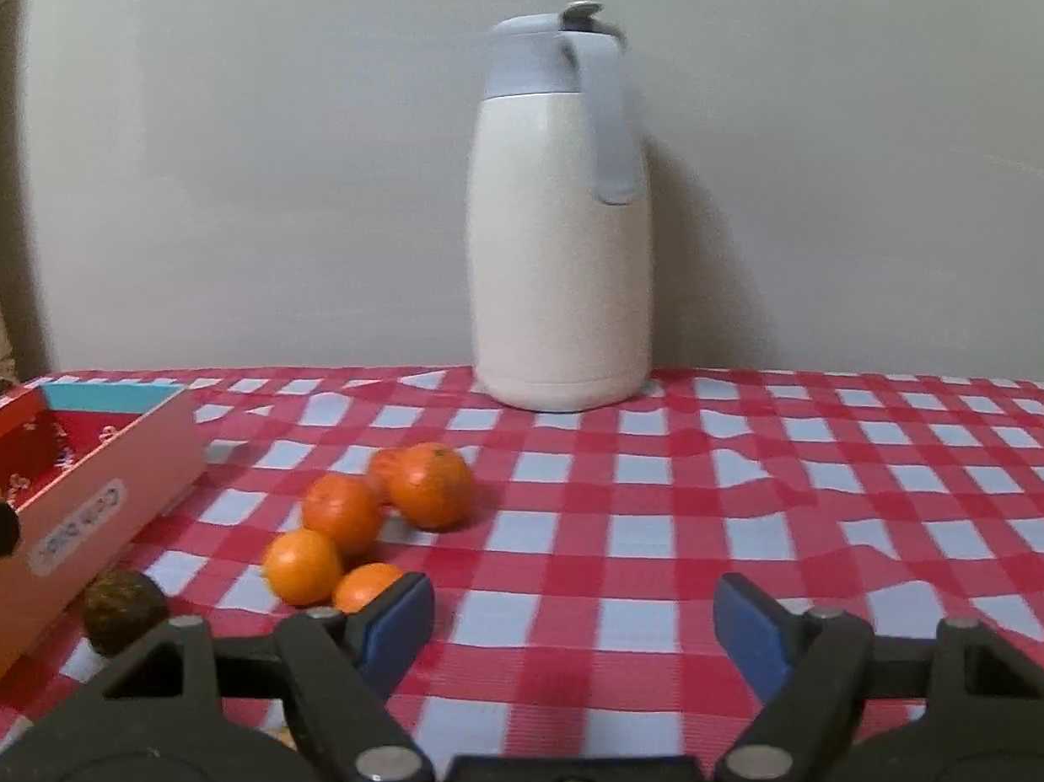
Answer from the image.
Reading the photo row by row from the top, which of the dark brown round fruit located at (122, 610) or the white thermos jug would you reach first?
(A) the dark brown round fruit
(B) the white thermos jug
(B)
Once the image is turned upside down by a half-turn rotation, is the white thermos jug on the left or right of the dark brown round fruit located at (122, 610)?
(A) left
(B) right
(A)
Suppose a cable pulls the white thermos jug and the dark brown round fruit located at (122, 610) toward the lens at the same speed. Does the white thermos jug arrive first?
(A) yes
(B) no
(B)
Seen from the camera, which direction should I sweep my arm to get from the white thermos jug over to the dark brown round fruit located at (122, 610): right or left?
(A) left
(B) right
(A)
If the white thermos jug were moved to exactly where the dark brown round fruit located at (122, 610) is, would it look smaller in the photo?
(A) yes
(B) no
(B)
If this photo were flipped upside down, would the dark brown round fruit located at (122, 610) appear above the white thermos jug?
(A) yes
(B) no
(A)
